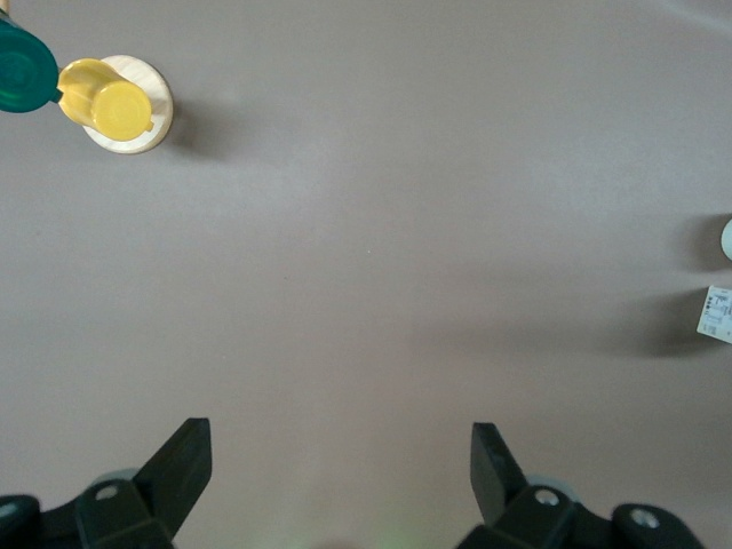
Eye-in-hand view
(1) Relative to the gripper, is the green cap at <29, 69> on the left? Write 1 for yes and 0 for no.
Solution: 1
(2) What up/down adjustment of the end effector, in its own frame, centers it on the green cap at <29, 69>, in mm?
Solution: 219 mm up.
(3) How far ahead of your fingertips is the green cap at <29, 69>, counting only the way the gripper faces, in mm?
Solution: Roughly 222 mm.
